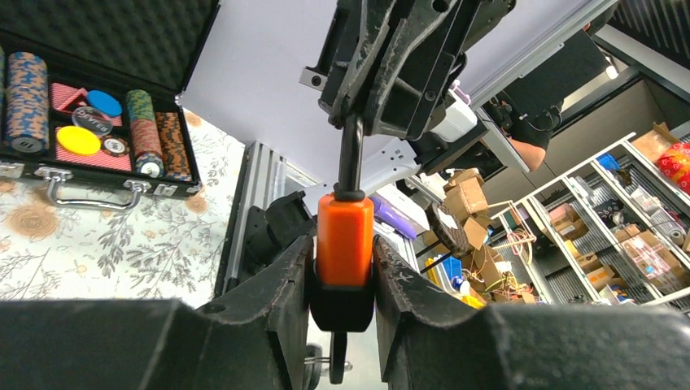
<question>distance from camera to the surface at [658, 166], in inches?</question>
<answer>Around 129.2 in.</answer>
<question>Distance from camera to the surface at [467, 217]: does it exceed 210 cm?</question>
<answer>Yes.</answer>
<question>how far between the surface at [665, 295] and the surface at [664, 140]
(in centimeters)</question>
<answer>Around 151.3 cm.</answer>
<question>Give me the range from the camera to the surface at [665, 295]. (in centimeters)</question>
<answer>Around 296.1 cm.</answer>
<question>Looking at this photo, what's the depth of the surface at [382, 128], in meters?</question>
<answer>Around 0.178 m.</answer>
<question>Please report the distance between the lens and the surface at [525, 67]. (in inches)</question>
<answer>Around 29.6 in.</answer>
